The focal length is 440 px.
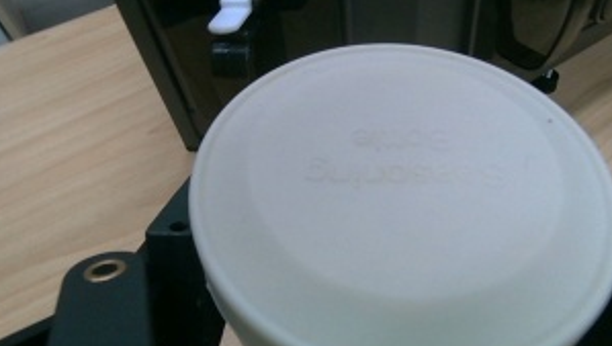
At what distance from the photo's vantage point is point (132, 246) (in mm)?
213

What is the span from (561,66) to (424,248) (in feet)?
0.883

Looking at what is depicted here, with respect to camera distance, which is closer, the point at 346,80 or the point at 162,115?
the point at 346,80

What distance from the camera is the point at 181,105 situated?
218 millimetres

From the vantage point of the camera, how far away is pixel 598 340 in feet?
0.259

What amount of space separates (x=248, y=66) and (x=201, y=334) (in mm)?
100

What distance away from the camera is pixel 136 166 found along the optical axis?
0.246m

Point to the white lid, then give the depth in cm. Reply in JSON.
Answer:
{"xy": [404, 207], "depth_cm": 6.8}

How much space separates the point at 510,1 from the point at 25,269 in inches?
9.73

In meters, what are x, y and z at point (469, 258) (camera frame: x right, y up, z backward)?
(0.023, -0.012, -0.062)

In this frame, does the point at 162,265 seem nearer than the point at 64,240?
Yes

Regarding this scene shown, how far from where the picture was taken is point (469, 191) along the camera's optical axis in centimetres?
6.9

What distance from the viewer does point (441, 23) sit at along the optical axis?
170mm

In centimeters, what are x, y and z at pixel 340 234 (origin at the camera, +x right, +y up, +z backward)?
(0.5, -0.9, -6.5)

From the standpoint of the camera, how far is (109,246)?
214 millimetres

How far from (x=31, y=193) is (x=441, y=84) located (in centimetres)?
23.1

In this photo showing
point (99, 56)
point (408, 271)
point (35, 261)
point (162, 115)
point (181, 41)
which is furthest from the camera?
point (99, 56)

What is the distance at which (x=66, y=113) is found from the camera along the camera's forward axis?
27.9 cm
